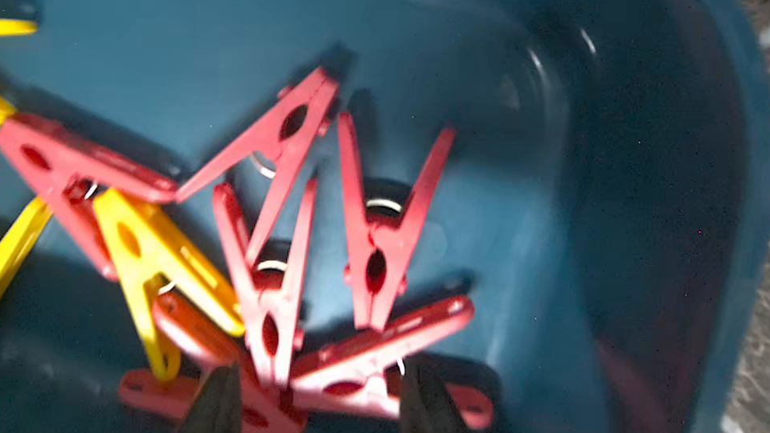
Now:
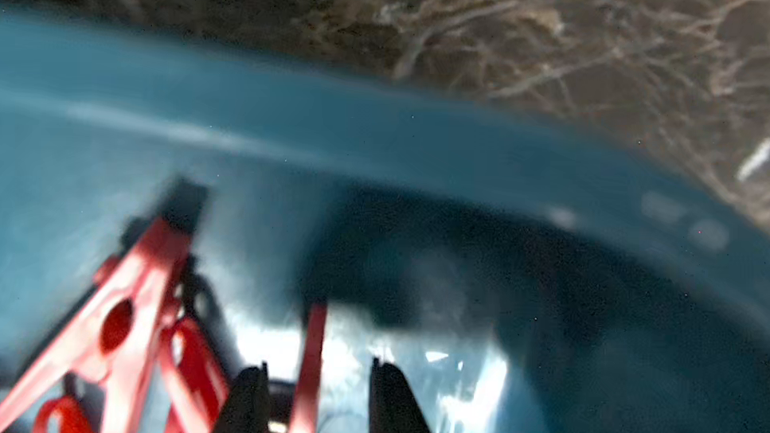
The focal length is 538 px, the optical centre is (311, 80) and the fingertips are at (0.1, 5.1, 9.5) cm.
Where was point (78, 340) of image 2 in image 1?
[262, 130]
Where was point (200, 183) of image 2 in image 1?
[350, 49]
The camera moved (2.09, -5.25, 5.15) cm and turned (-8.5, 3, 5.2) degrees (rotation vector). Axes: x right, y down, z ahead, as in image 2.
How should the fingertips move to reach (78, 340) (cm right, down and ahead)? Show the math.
Same point in image 1: (262, 130)
Lens distortion: small
Without the rotation = (262, 130) rotated by (8.5, -3, -5.2) degrees = (235, 56)
Disparity in y = 56 − 340 = -284 px
Pixels from centre = 56 − 80 = -24 px
Depth = (focal length × move down − pixels from centre × move ahead) ÷ disparity = (538 × (-5.25) − (-24) × 5.15) ÷ (-284) = (-2824.5 − (-123.6)) ÷ (-284) = -2700.9 ÷ (-284) = 9.5 cm
Right of the camera ≈ -4.1 cm
Down from the camera ≈ 4.3 cm
Offset = (right, down, depth) − fingertips = (-4.1, 4.3, 9.5) − (0.1, 5.1, 9.5) = (-4.2, -0.8, 0.0) cm
Between the fingers? maybe
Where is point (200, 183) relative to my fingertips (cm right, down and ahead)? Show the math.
Same point in image 1: (350, 49)
Lens distortion: small
Without the rotation = (350, 49) rotated by (8.5, -3, -5.2) degrees = (316, -34)
Disparity in y = -34 − 183 = -217 px
Pixels from centre = -34 − 80 = -114 px
Depth = (focal length × move down − pixels from centre × move ahead) ÷ disparity = (538 × (-5.25) − (-114) × 5.15) ÷ (-217) = (-2824.5 − (-587.1)) ÷ (-217) = -2237.4 ÷ (-217) = 10.3 cm
Right of the camera ≈ -2.1 cm
Down from the camera ≈ 1.8 cm
Offset = (right, down, depth) − fingertips = (-2.1, 1.8, 10.3) − (0.1, 5.1, 9.5) = (-2.2, -3.3, 0.8) cm
Between the fingers? no
